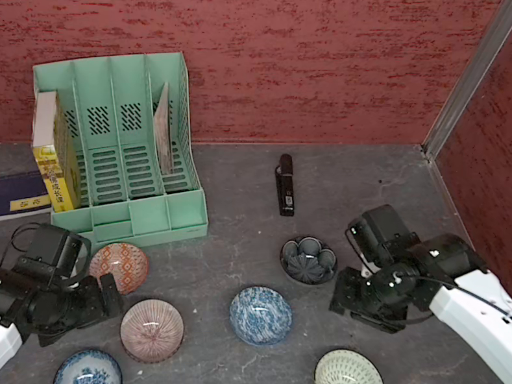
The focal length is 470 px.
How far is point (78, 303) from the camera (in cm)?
67.4
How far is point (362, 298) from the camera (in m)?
0.678
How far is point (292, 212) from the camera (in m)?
1.089
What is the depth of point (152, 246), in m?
1.029
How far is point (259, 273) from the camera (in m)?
1.004
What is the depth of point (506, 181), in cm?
99.3
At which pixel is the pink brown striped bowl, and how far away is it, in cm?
(152, 329), 88.9 cm
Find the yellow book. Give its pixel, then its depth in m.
(46, 157), 0.868 m
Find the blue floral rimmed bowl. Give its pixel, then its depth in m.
(87, 383), 0.840 m
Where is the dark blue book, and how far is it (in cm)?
(22, 194), 109.8 cm
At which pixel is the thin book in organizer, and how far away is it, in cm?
(163, 137), 107.1 cm
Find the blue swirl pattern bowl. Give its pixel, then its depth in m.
(259, 316), 0.924 m
